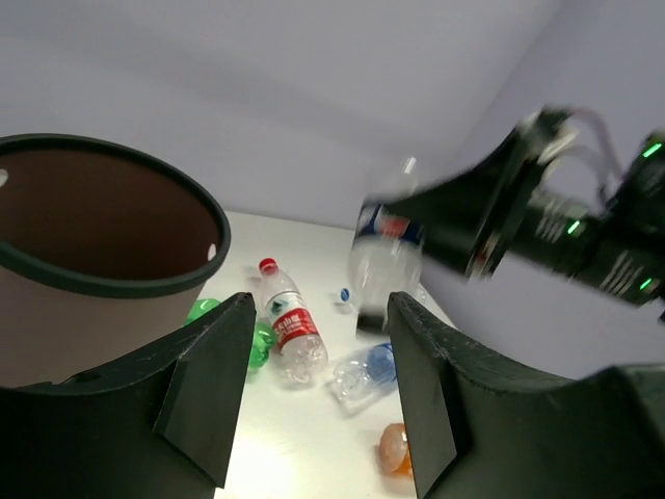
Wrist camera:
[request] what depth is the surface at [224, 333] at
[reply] about 4.5 in
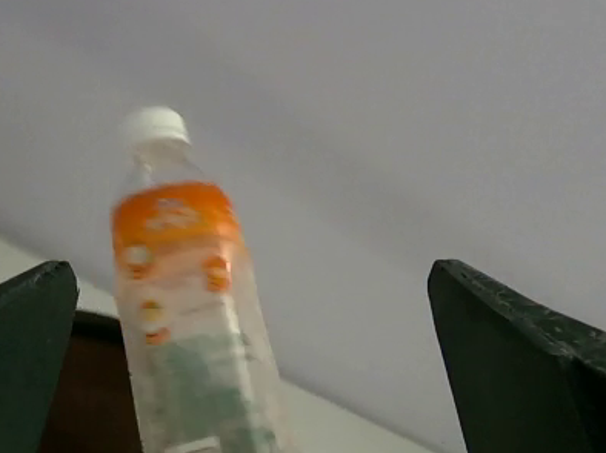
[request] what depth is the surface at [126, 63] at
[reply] about 20.2 in
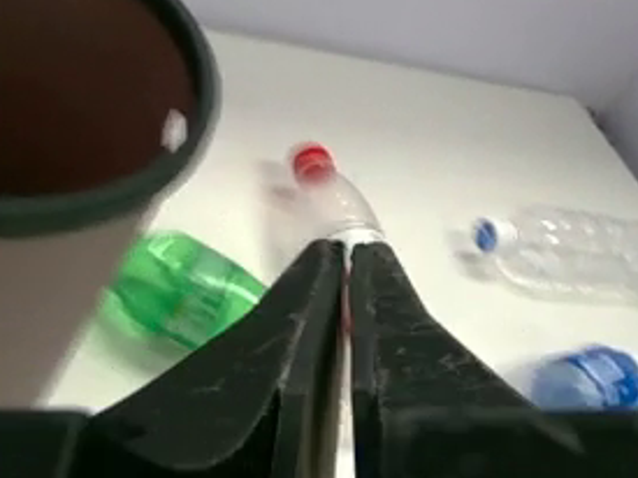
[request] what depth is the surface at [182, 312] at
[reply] about 21.1 in
